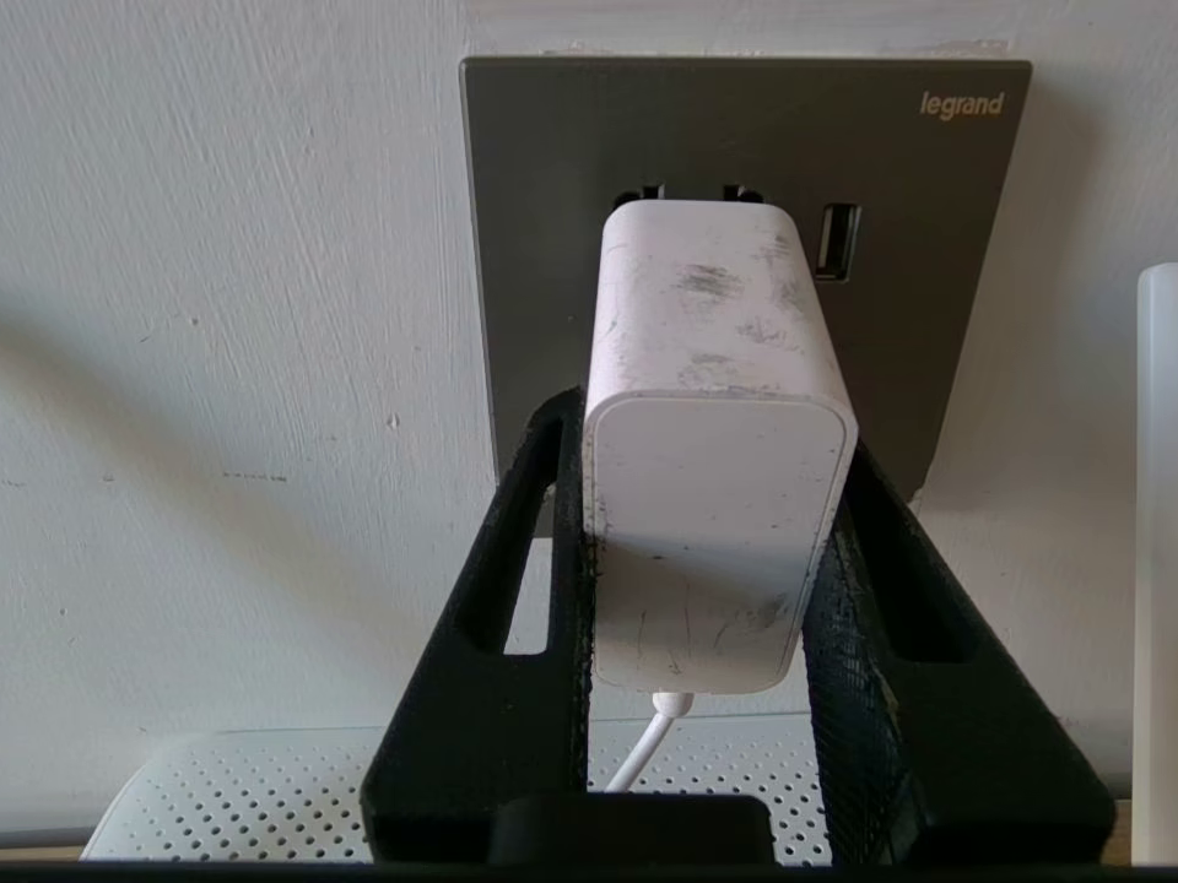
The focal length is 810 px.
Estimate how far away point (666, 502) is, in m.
0.098
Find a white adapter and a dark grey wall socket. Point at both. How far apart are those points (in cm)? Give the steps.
White adapter: pixel (718, 409), depth: about 9.0 cm
Dark grey wall socket: pixel (865, 142), depth: about 12.8 cm
Difference across the image: about 5.3 cm
Depth difference = 12.8 - 9.0 = 3.8 cm
Distance = sqrt(difference across the image^2 + depth difference^2) = sqrt(5.3^2 + 3.8^2) = 6.5 cm
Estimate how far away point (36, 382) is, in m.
0.156
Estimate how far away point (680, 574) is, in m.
0.106
